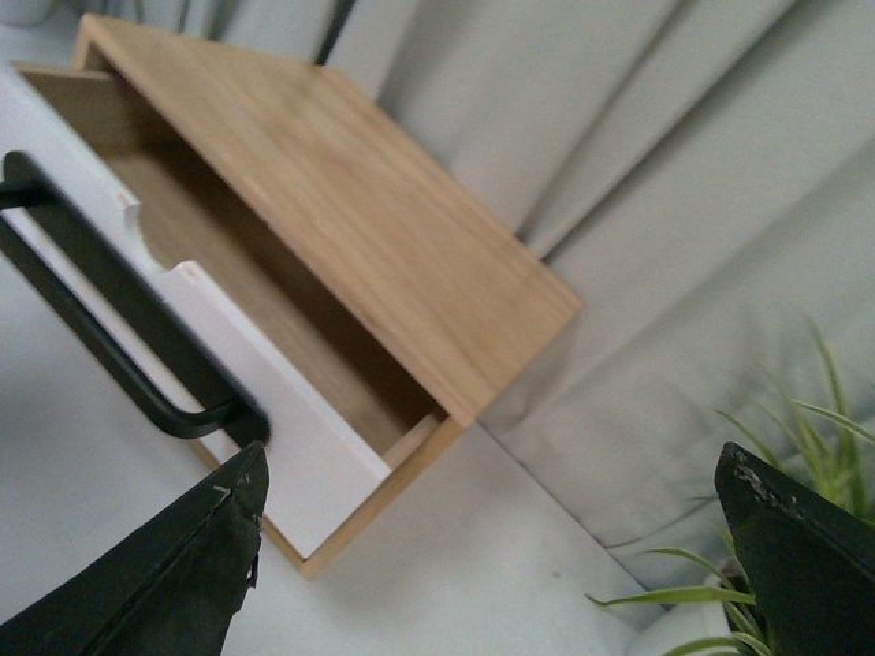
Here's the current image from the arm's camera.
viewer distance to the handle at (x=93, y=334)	9.5 inches.
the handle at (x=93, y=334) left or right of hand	Left.
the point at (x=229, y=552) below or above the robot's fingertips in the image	Below.
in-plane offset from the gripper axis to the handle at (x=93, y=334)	Left by 6.4 inches and down by 2.0 inches.
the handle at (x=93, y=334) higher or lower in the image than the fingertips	Higher.
